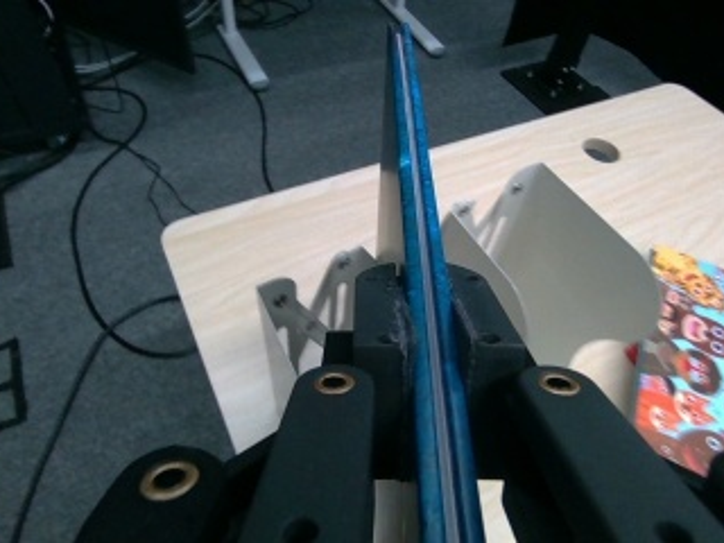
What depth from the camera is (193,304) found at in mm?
456

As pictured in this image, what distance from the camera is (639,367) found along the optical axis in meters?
0.42

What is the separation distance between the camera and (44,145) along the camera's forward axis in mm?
1489

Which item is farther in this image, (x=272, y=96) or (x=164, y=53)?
(x=272, y=96)

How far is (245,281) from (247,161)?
1.15m

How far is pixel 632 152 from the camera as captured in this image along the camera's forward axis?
64.5cm

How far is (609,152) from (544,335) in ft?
1.16

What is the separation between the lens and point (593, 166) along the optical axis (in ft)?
2.04

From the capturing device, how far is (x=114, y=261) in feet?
4.20

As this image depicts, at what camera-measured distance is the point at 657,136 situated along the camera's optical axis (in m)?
0.67

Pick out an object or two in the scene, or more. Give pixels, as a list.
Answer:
- book [415, 191]

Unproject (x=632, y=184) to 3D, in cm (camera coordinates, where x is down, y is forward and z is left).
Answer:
(-11.0, 60.8, -34.0)

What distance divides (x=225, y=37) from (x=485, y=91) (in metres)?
1.01

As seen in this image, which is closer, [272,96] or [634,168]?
[634,168]

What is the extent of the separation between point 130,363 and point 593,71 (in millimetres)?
1967

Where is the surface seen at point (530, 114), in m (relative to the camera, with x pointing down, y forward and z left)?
(-0.579, 1.790, -0.621)

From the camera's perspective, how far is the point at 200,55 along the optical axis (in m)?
1.87

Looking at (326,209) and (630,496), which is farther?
(326,209)
